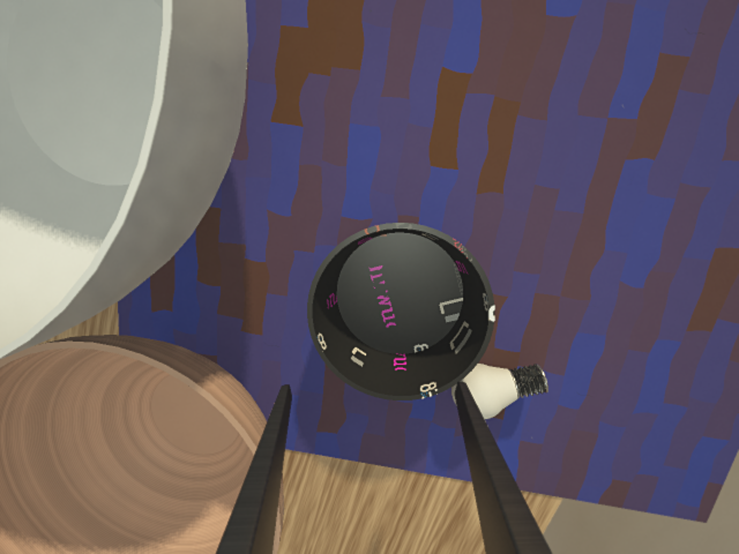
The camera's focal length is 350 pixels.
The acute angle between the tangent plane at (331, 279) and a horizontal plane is 80 deg.
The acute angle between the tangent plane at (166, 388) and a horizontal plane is 0 deg.
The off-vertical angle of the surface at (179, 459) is 49 deg.
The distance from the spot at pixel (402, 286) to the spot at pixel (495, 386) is 7.5 cm.
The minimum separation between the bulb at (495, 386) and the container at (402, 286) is 1.2 cm.
